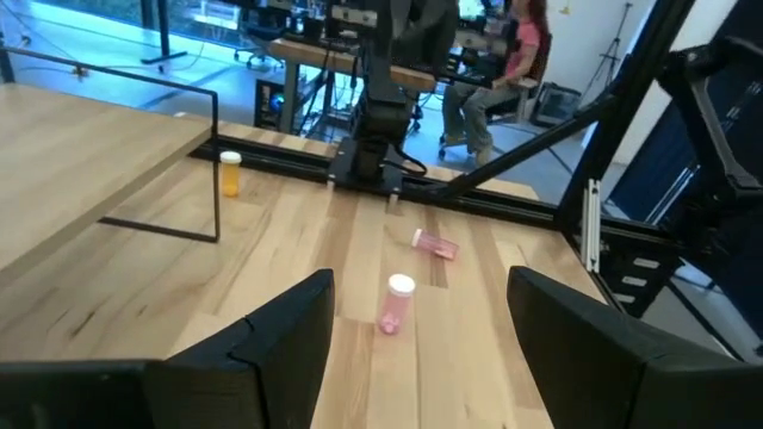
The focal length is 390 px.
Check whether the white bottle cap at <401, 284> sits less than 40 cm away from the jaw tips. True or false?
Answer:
true
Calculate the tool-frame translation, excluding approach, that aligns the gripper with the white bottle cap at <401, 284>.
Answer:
0.4 cm right, 13.4 cm down
